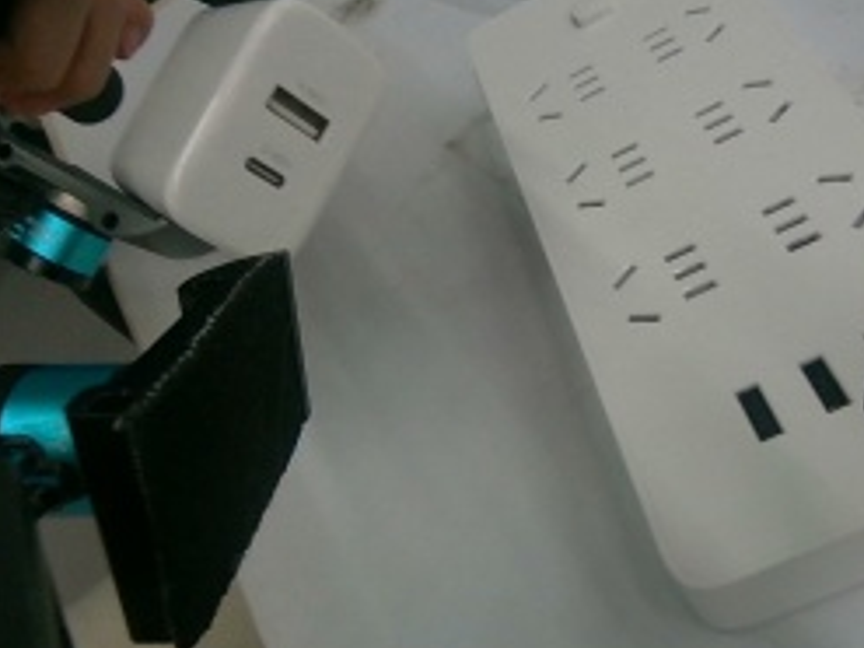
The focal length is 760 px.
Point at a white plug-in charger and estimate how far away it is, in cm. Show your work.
Pixel: (264, 96)
Edges: (192, 229), (310, 7)
Apparent size = √((310 − 192)² + (229 − 7)²) = 251 px
True size ≈ 4.6 cm
Depth = focal length × true size ÷ apparent size = 760 × 4.6 ÷ 251 = 13.9 cm
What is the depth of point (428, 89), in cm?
31.9
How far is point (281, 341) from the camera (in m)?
0.105
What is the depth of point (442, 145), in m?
0.293
